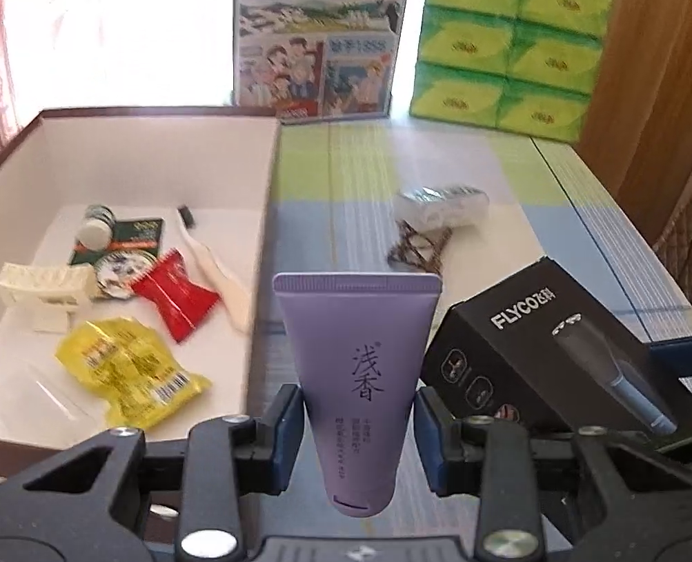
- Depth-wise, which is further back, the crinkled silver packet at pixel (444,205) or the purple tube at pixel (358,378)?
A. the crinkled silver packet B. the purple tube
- A.
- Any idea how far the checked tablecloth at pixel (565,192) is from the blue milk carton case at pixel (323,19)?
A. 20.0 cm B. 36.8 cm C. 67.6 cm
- B.
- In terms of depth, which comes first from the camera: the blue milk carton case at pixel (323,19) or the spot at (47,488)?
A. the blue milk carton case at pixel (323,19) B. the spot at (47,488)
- B.
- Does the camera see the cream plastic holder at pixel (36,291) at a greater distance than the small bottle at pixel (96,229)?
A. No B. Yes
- A.
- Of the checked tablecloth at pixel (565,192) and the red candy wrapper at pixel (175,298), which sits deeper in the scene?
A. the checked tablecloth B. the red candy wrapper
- A.
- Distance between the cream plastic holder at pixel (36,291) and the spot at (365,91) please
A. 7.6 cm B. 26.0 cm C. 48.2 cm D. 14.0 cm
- C.
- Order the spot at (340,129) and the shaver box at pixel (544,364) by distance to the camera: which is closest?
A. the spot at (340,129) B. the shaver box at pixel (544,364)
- B.
